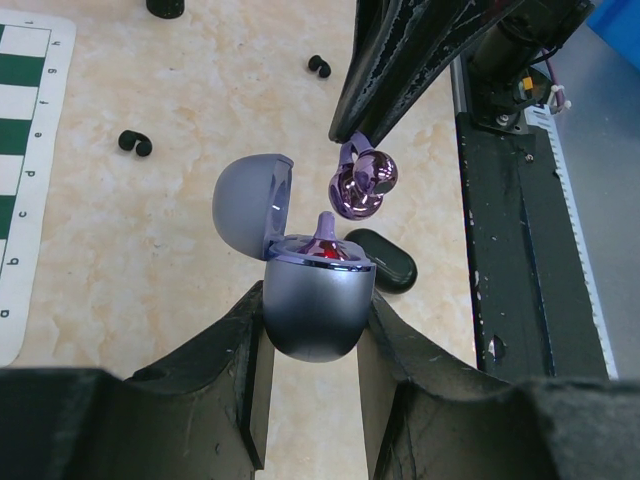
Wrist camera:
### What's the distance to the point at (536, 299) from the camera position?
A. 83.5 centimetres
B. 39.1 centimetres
B

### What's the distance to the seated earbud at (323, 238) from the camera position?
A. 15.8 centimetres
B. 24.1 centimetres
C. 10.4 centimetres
C

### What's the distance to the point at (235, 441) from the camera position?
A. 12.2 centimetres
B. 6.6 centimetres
B

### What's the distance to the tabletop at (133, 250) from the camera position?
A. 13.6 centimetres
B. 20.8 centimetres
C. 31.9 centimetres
C

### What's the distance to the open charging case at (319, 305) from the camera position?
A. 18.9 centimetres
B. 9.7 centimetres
B

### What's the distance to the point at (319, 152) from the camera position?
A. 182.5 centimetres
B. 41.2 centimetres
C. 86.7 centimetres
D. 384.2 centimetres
B

